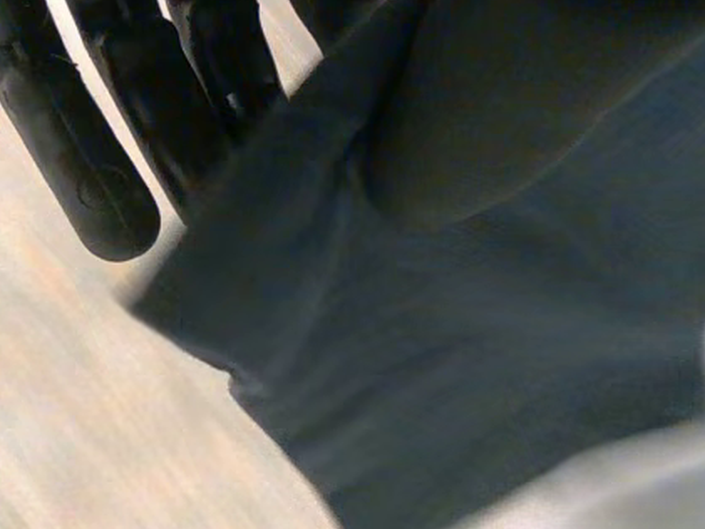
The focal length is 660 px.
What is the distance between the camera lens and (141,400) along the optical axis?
0.58 m

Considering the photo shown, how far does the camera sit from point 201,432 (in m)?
0.59

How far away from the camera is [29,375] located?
0.56 metres

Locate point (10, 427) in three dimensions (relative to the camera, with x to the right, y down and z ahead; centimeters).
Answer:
(-30.3, 14.5, 55.9)

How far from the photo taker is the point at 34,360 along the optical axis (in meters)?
0.57

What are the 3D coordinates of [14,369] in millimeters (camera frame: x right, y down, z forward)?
(-302, 94, 563)

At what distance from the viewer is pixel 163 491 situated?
0.58 m

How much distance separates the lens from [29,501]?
55.8 centimetres

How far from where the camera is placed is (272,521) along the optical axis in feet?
1.94

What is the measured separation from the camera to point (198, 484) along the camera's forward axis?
1.914 feet

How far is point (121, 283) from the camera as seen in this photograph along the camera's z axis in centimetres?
58.6
